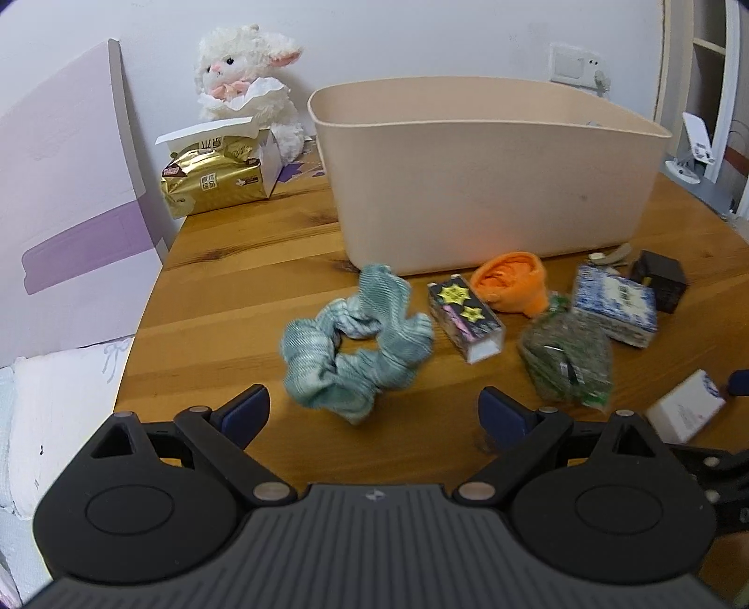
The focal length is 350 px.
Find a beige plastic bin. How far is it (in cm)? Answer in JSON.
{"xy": [448, 172], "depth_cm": 18.3}
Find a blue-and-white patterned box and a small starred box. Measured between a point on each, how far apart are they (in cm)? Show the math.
Blue-and-white patterned box: pixel (622, 305), depth ≈ 18.7 cm
Small starred box: pixel (466, 320), depth ≈ 19.1 cm
Difference in the image plane ≈ 11.0 cm
Depth difference = 19.1 - 18.7 = 0.4 cm
Total distance = sqrt(difference in the image plane^2 + depth difference^2) = sqrt(11.0^2 + 0.4^2) = 11.0 cm
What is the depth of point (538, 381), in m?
0.175
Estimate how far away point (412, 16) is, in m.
0.430
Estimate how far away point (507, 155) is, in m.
0.176
